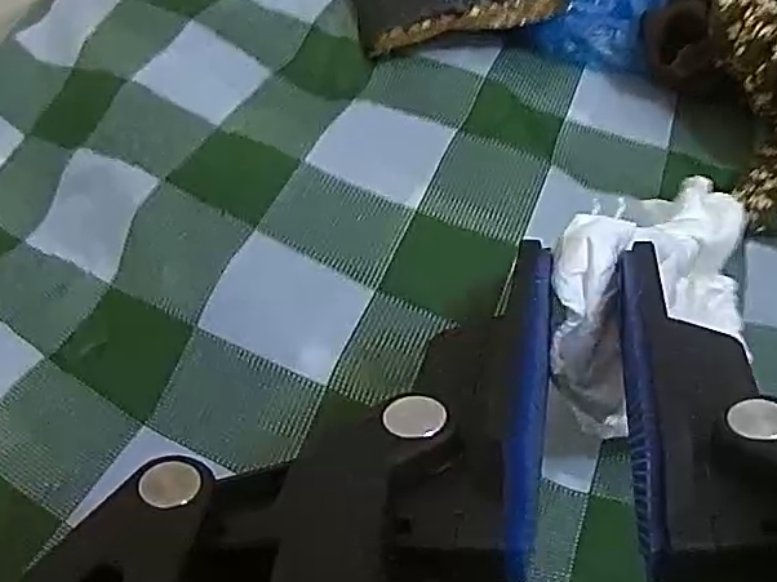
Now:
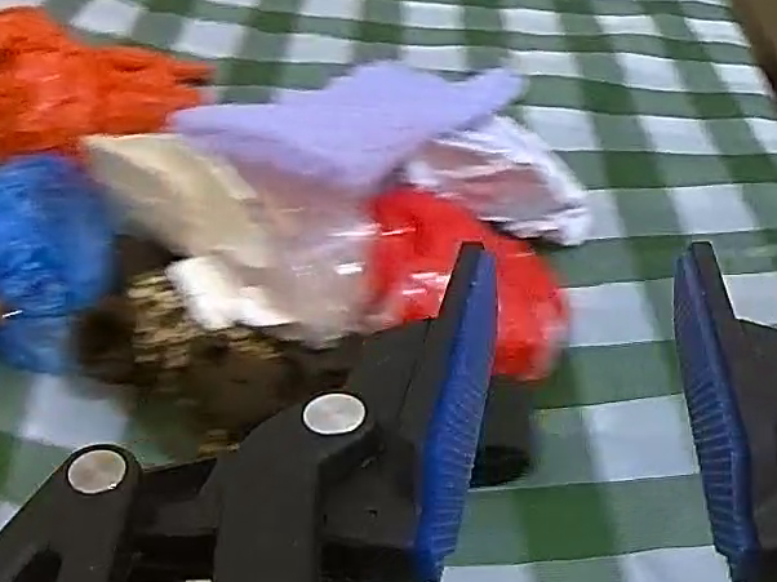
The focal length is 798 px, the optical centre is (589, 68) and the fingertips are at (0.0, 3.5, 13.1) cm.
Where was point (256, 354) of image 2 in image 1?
out of view
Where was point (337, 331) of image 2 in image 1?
out of view
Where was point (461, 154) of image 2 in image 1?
out of view
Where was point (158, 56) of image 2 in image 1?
out of view
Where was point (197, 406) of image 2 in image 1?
[770, 107]
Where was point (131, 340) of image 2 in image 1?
[725, 32]
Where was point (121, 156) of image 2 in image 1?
out of view
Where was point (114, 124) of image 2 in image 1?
out of view
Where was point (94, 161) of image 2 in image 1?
out of view
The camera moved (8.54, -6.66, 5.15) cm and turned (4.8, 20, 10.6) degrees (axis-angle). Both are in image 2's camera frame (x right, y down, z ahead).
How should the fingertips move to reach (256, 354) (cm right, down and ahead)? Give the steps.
Same point in image 1: out of view, so can't triangulate
Estimated depth ≈ 20.0 cm
Right of the camera ≈ -9.4 cm
Down from the camera ≈ 8.0 cm
From the fingertips = (right, down, depth) - fingertips = (-9.4, 8.0, 20.0) - (0.0, 3.5, 13.1) = (-9.4, 4.5, 6.9) cm
Between the fingers? no
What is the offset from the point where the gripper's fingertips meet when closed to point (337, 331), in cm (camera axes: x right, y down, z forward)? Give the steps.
Same point in image 1: out of view, so can't triangulate
Estimated depth ≈ 22.3 cm
Right of the camera ≈ -7.6 cm
Down from the camera ≈ 7.9 cm
From the fingertips = (right, down, depth) - fingertips = (-7.6, 7.9, 22.3) - (0.0, 3.5, 13.1) = (-7.6, 4.4, 9.2) cm
Between the fingers? no
